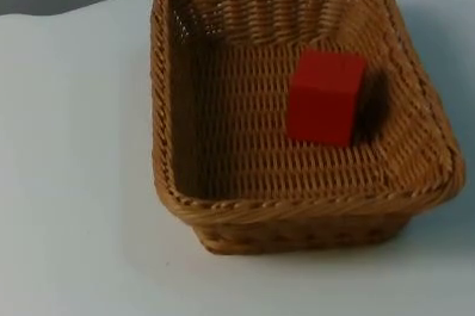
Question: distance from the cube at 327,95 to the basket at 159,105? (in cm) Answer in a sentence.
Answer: Measured in 3D, the distance from the cube at 327,95 to the basket at 159,105 is 12.8 centimeters.

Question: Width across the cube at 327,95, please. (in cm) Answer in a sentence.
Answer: Width-wise, the cube at 327,95 comes in at 5.1 centimeters.

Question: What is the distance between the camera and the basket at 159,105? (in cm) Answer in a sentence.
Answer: Seen from the camera, the basket at 159,105 lies at a depth of 54.2 centimeters.

